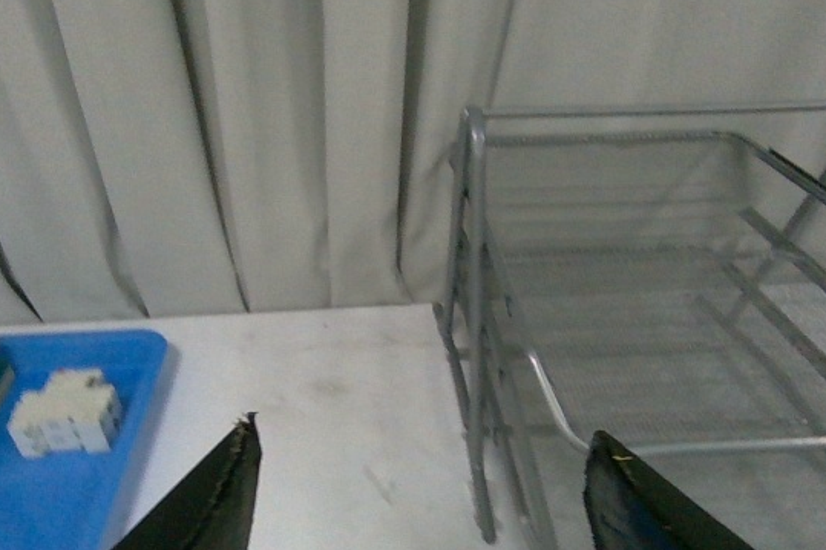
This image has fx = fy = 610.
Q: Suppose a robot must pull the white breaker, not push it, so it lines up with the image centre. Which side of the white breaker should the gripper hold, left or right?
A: right
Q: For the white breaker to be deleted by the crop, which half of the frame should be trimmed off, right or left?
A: left
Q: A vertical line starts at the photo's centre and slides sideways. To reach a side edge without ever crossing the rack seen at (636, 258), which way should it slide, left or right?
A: left
